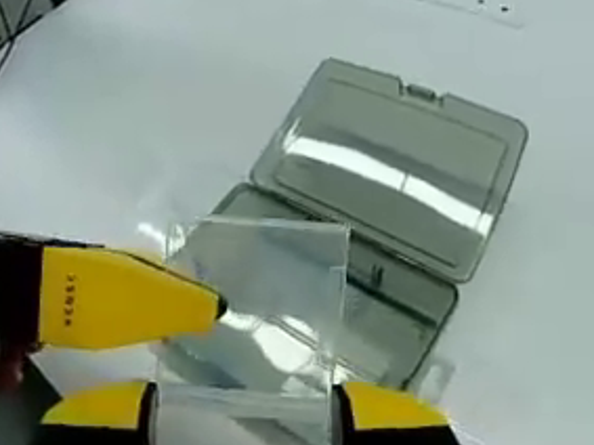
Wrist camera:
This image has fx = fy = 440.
what depth is pixel x=569, y=51 at
A rough figure will do. Answer: roughly 42 centimetres
what depth is the divider at x=259, y=284 at
A rough figure will do. Answer: roughly 12 centimetres
what depth is pixel x=7, y=126 at
A rough figure will do. Answer: roughly 46 centimetres
what depth is pixel x=307, y=150 at
A rough figure will do. Answer: roughly 31 centimetres
